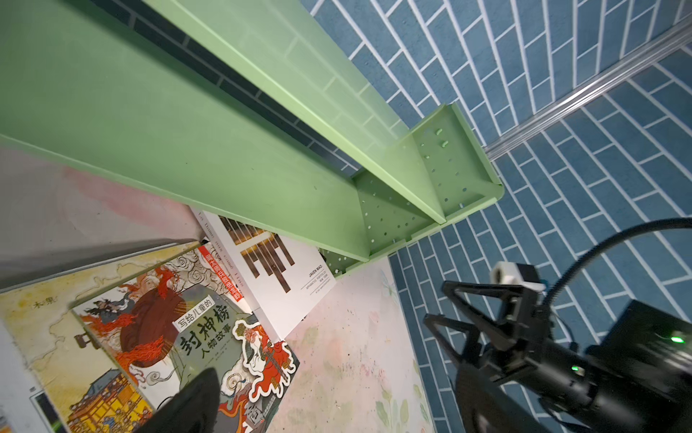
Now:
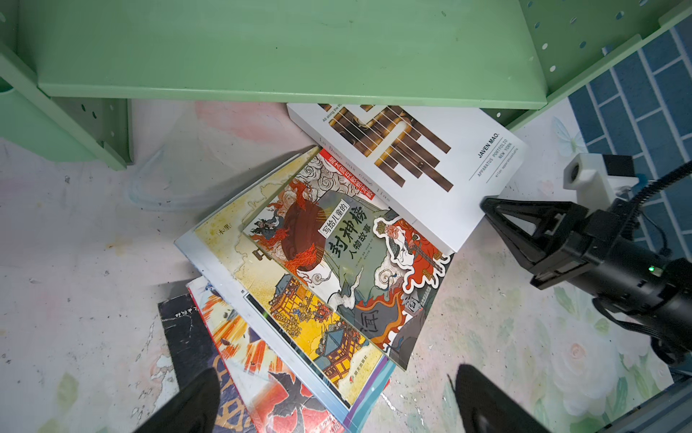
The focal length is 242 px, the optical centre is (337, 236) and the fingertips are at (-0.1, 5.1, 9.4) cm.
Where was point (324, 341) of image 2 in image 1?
out of view
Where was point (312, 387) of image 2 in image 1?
out of view
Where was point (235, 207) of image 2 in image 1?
[74, 280]
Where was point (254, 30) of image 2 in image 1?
[171, 143]
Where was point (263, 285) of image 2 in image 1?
[72, 382]
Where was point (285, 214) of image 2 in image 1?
[139, 298]
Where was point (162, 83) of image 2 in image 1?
[56, 146]
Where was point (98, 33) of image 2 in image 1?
out of view
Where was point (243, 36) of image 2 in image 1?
[159, 143]
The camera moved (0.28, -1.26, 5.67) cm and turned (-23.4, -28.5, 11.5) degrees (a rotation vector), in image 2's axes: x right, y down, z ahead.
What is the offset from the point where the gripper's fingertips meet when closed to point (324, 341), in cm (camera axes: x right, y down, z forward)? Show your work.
Same point in image 1: out of view, so can't triangulate
Depth by eye ≈ 25.8 cm
Right of the camera ≈ -1.3 cm
Down from the camera ≈ 10.4 cm
From the fingertips = (right, down, depth) - fingertips = (-1.3, 10.4, 25.8) - (-0.1, 5.1, 9.4) = (-1.2, 5.3, 16.4) cm
Between the fingers? no
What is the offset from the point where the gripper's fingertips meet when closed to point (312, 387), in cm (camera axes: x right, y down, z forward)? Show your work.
Same point in image 1: out of view, so can't triangulate
Depth by eye ≈ 24.6 cm
Right of the camera ≈ -2.5 cm
Down from the camera ≈ 14.3 cm
From the fingertips = (right, down, depth) - fingertips = (-2.5, 14.3, 24.6) - (-0.1, 5.1, 9.4) = (-2.4, 9.2, 15.2) cm
Between the fingers? no
